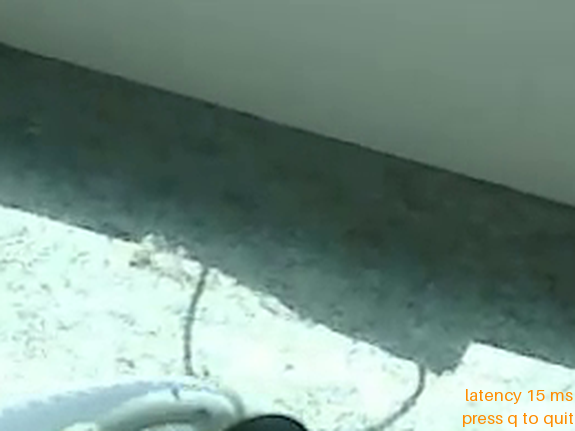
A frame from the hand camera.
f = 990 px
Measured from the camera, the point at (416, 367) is 38.6 centimeters away.
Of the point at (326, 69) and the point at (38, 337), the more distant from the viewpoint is the point at (326, 69).
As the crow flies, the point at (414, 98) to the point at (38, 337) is 21.2 centimeters.
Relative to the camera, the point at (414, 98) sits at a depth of 48.0 centimeters.
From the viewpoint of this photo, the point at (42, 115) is 48.9 centimeters away.
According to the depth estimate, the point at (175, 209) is 44.5 centimeters from the camera.
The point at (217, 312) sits 39.6 centimeters from the camera.
